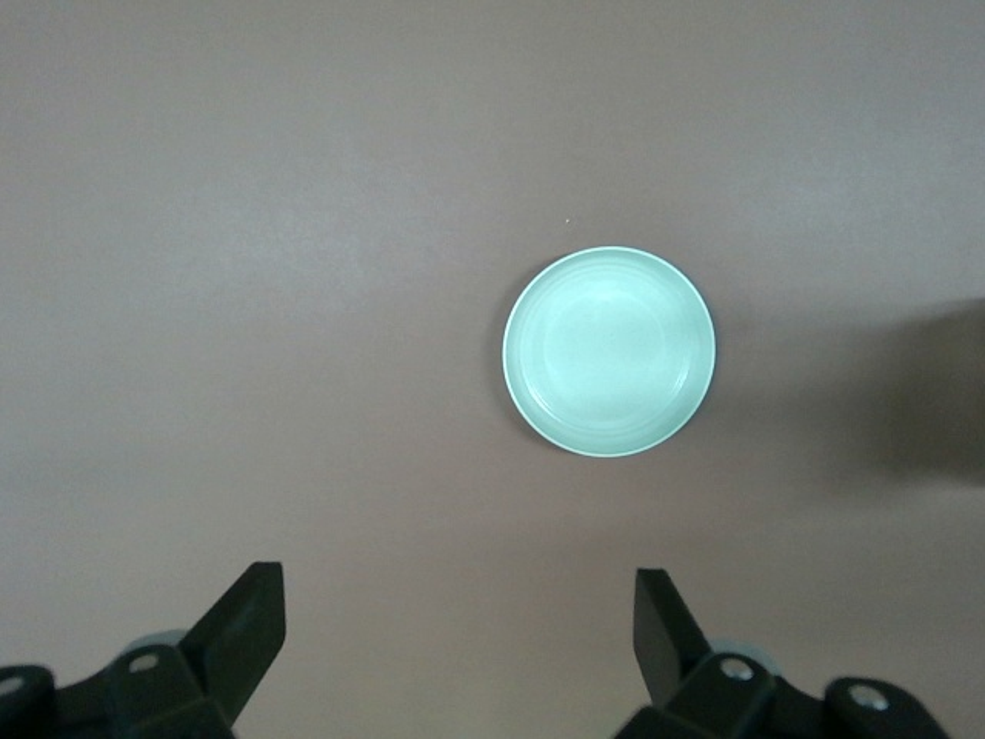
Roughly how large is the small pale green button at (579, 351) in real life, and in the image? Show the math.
Actual size ~ 18.4 cm
Edges: (504, 351), (714, 351)
Size in pixels = 714 - 504 = 210 px
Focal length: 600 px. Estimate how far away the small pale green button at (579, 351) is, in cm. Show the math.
Depth = focal length * actual size / size in pixels = 600 * 18.4 / 210 = 52.6 cm
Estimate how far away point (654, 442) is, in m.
0.525
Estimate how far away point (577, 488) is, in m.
0.558
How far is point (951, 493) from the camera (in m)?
0.543
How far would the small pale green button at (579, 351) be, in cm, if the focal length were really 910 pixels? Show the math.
Depth = focal length * actual size / size in pixels = 910 * 18.4 / 210 = 79.7 cm
